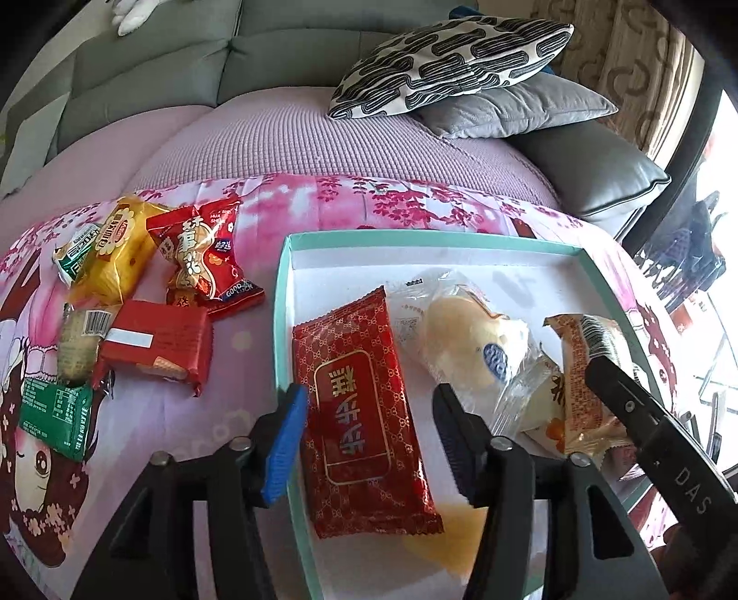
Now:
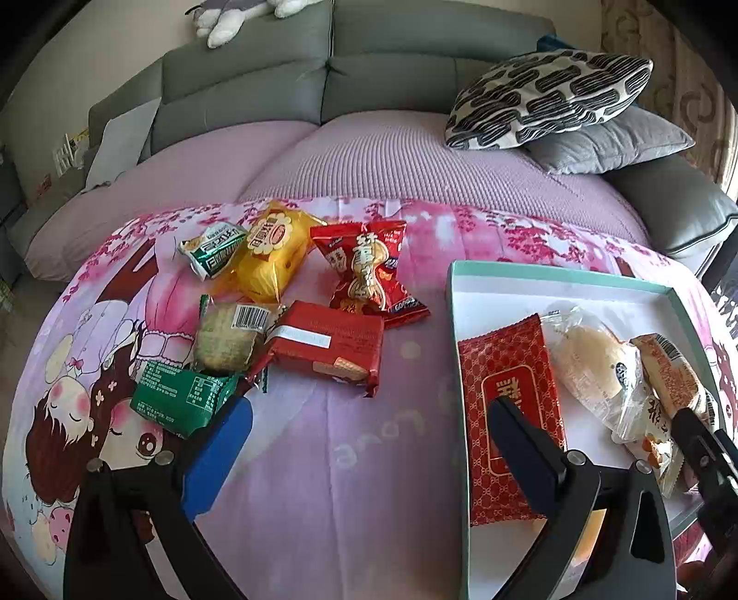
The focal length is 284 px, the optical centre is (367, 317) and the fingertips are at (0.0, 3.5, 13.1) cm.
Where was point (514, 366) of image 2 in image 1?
[349, 352]
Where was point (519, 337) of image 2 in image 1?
[358, 316]
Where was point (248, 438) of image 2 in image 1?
[98, 449]
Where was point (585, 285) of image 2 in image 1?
[464, 249]
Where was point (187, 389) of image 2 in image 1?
[52, 403]
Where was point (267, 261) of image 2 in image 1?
[109, 260]
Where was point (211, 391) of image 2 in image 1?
[68, 403]
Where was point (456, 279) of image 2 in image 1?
[296, 254]
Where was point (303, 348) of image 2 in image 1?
[127, 350]
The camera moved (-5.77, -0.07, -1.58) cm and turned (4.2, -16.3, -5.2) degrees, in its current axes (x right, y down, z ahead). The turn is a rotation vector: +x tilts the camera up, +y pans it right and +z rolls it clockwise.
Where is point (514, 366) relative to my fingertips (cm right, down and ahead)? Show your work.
In image 1: (349, 352)
Lens distortion: too large to triangulate
Estimated depth ≈ 14.7 cm
Right of the camera ≈ 8.5 cm
Down from the camera ≈ 2.8 cm
From the fingertips = (right, down, depth) − fingertips = (8.5, 2.8, 14.7) − (0.0, 3.5, 13.1) = (8.5, -0.7, 1.6) cm
Would the fingertips close on that exact spot? no
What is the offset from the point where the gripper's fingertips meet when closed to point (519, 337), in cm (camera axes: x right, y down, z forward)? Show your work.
In image 1: (358, 316)
Lens distortion: too large to triangulate
Estimated depth ≈ 15.6 cm
Right of the camera ≈ 9.3 cm
Down from the camera ≈ 1.2 cm
From the fingertips = (right, down, depth) − fingertips = (9.3, 1.2, 15.6) − (0.0, 3.5, 13.1) = (9.3, -2.3, 2.5) cm
Would the fingertips close on that exact spot? no
